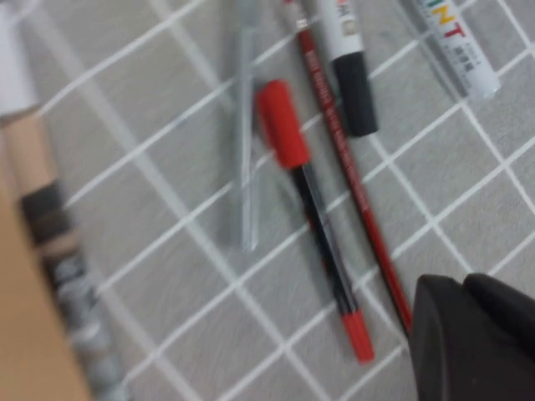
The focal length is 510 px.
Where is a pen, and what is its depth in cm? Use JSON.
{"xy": [273, 102], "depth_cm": 23.6}
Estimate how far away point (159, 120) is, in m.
0.24
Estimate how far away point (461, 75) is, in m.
0.25
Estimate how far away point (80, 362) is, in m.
0.23
